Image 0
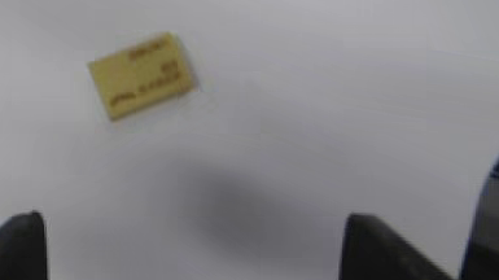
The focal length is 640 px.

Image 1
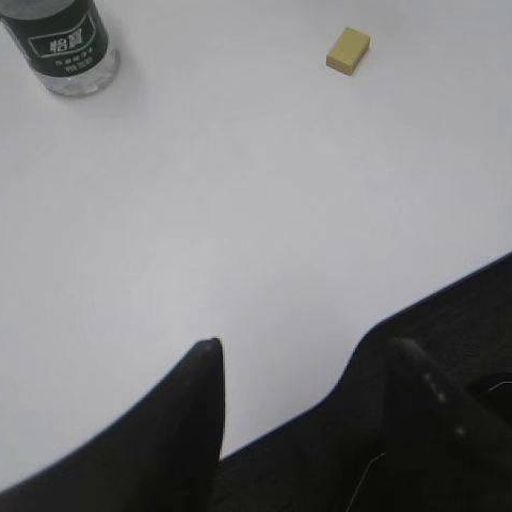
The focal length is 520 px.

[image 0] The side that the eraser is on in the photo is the left.
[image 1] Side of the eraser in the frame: right.
